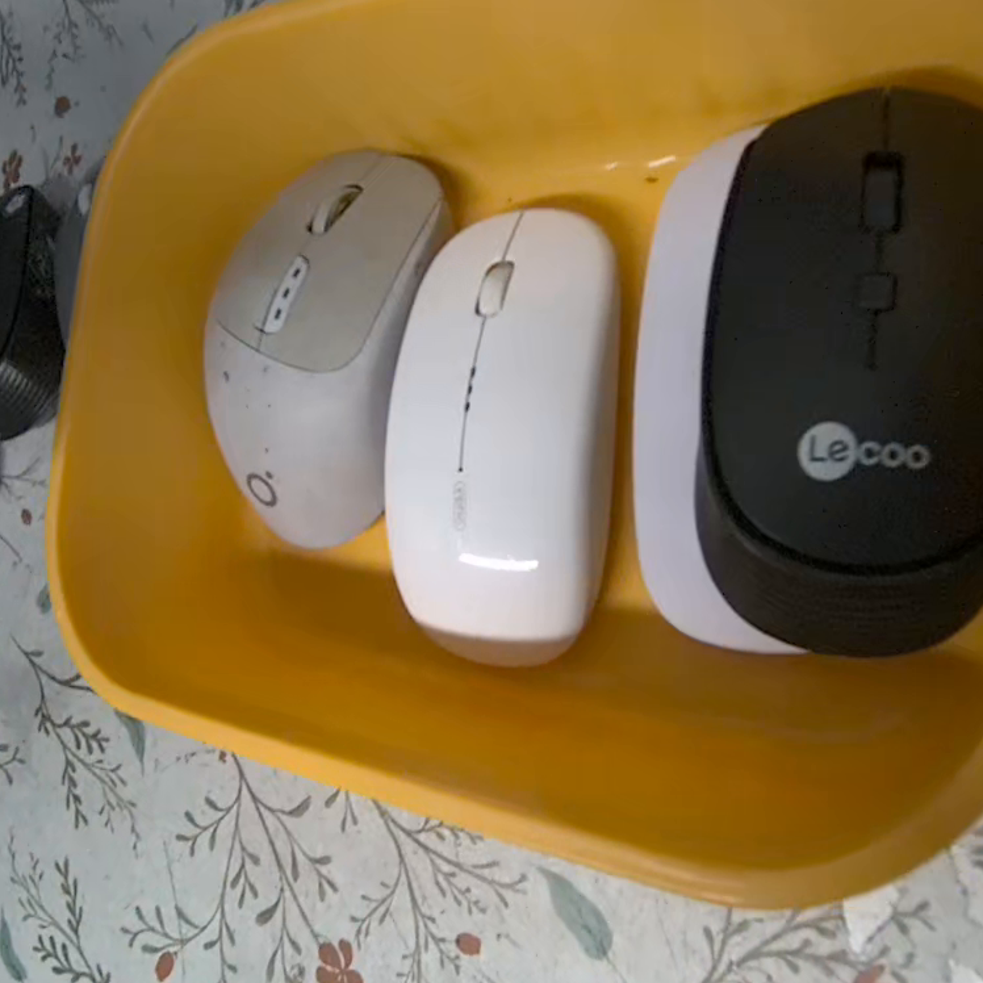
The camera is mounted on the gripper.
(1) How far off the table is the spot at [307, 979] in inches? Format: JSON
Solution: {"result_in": 0.0}
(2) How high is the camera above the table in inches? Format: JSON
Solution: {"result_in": 8.1}
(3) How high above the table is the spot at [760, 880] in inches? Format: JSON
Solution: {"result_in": 2.7}
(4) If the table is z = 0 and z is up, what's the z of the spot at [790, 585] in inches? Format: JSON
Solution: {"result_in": 2.2}
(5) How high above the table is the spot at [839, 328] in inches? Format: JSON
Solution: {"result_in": 2.1}
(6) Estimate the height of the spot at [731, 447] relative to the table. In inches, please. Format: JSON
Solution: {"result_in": 2.2}
